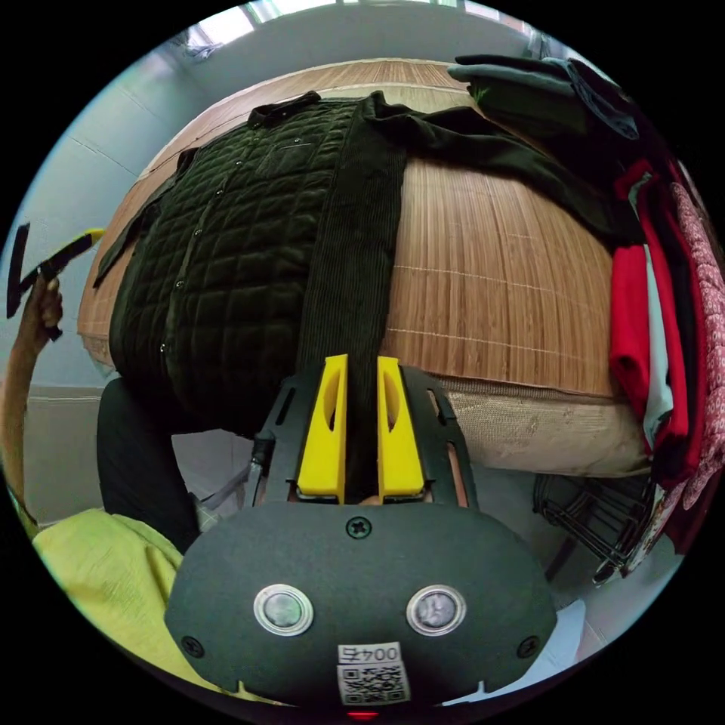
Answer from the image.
(1) distance camera the spot at pixel (191, 388)
(in millimeters)
Solution: 218 millimetres
(2) What depth does the camera see the spot at pixel (431, 217) at? (in millimeters)
Solution: 198 millimetres
(3) Depth ordering question: the spot at pixel (387, 321) in front of the spot at pixel (201, 223) relative to the camera? (yes/no)
Solution: Yes
(4) how far apart the spot at pixel (431, 217) and the spot at pixel (353, 283)
(in millimeters)
Solution: 130 millimetres
(5) Looking at this photo, what's the depth of the spot at pixel (353, 283)? (in millimeters)
Solution: 185 millimetres
(6) Estimate the distance from the camera to the spot at pixel (432, 205). (in millimeters)
Solution: 199 millimetres
